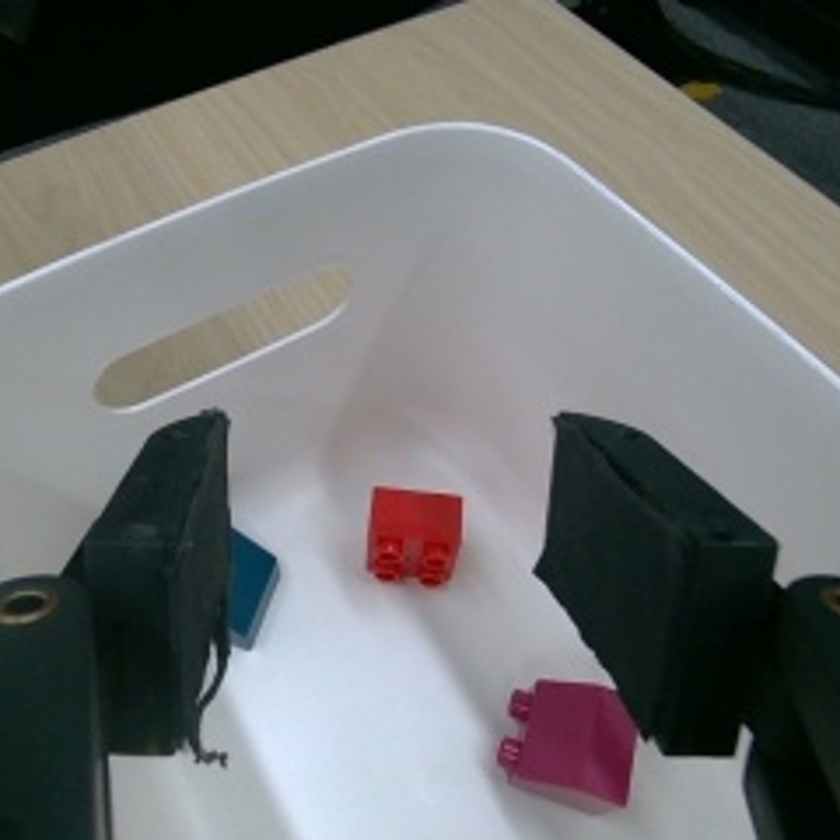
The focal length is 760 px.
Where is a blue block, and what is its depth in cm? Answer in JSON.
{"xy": [253, 582], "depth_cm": 26.6}
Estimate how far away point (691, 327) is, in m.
0.181
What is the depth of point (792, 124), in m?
1.419
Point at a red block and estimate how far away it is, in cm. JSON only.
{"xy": [414, 526], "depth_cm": 25.9}
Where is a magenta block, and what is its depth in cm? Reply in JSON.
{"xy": [572, 743], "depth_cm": 22.5}
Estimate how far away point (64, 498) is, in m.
0.231
